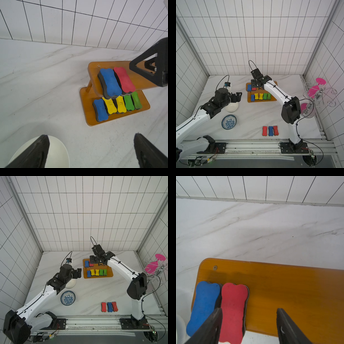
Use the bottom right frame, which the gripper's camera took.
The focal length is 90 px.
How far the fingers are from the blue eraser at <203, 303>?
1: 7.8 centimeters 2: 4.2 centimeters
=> 1
